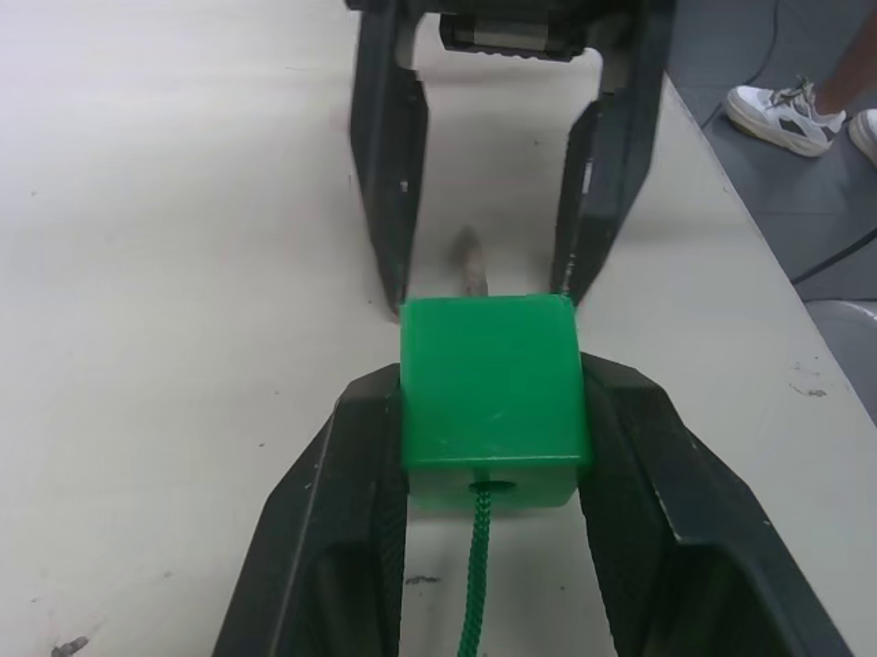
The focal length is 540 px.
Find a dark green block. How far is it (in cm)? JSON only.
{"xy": [493, 389], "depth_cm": 8.2}
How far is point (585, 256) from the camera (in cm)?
11.5
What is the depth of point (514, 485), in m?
0.084
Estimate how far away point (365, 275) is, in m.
0.134
